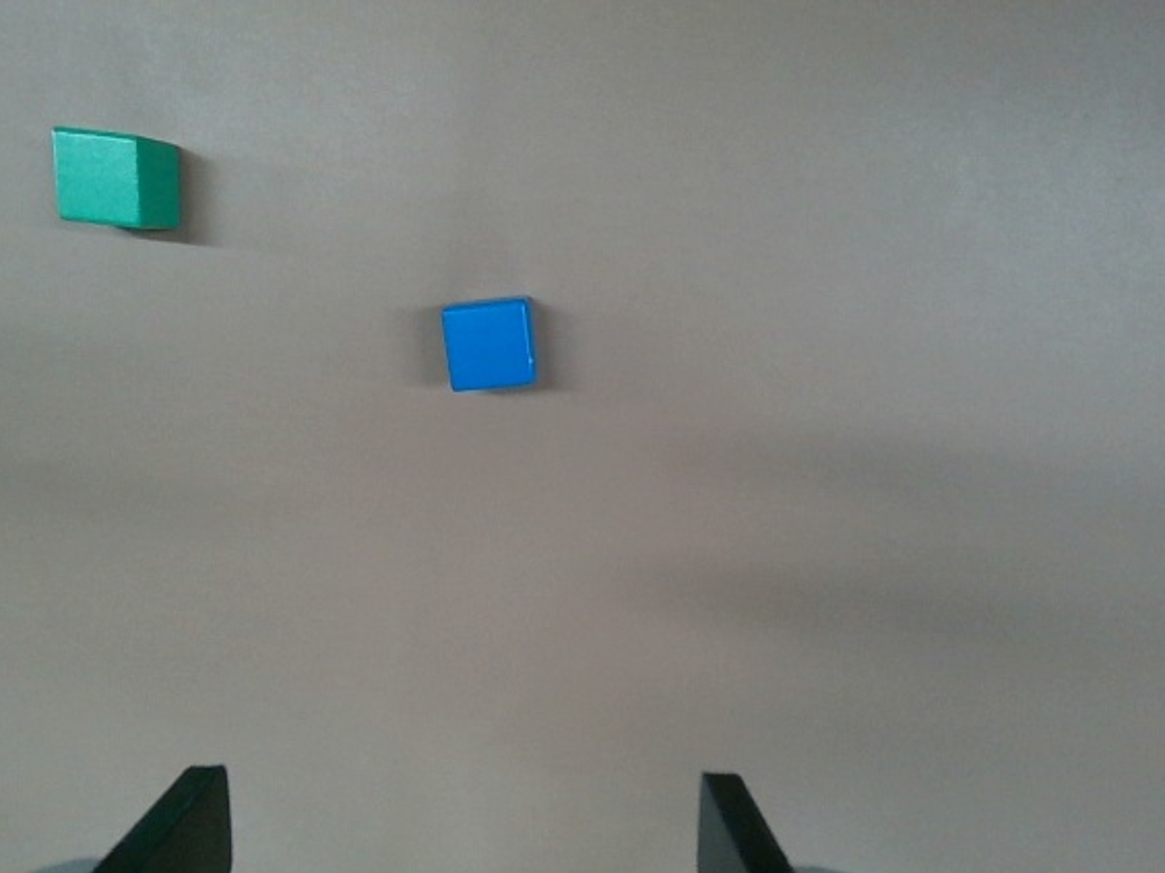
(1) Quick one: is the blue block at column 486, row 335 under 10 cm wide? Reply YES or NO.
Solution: YES
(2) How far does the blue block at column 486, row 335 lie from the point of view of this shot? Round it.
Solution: 46 cm
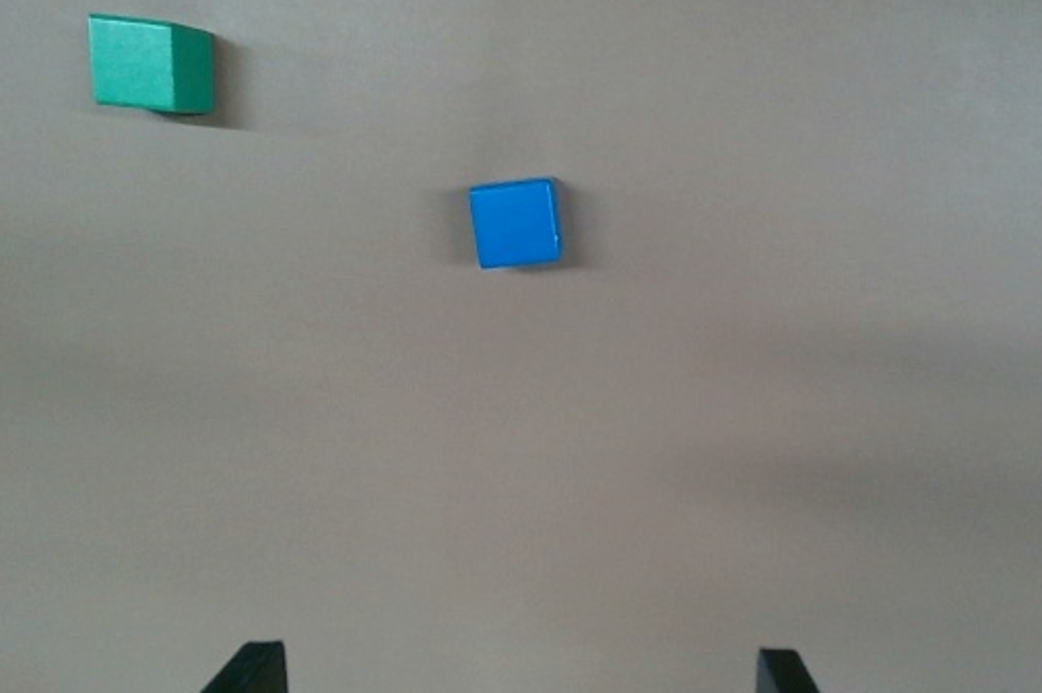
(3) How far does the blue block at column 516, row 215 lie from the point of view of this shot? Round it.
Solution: 48 cm
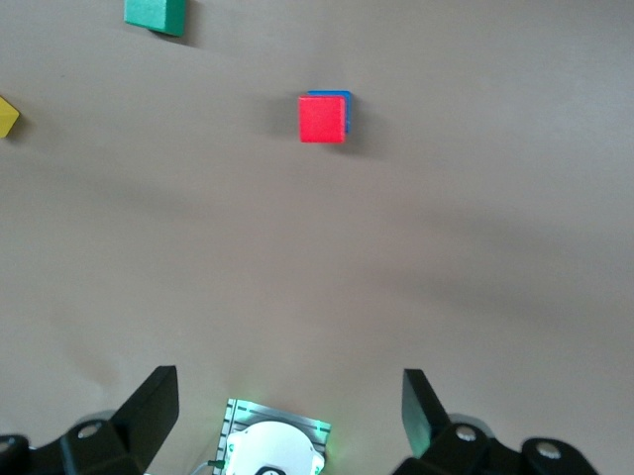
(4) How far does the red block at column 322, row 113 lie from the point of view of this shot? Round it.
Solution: 42 cm
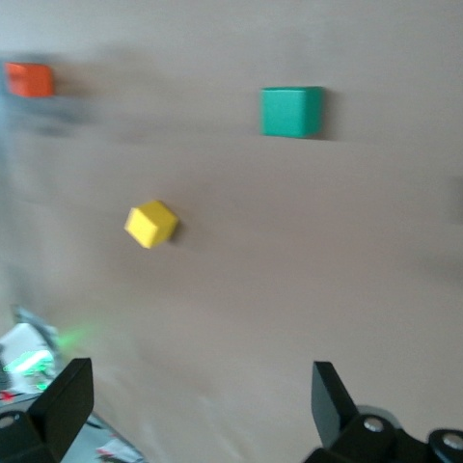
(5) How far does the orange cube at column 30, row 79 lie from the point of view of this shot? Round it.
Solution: 62 cm
